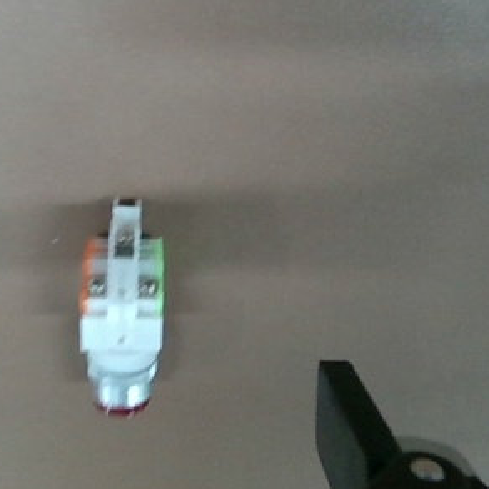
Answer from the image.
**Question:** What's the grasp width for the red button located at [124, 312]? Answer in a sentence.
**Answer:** The span of the red button located at [124, 312] from edge to edge is 1.2 inches.

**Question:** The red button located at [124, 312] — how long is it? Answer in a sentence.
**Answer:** Based on the photo, the length of the red button located at [124, 312] is estimated at 3.3 inches.

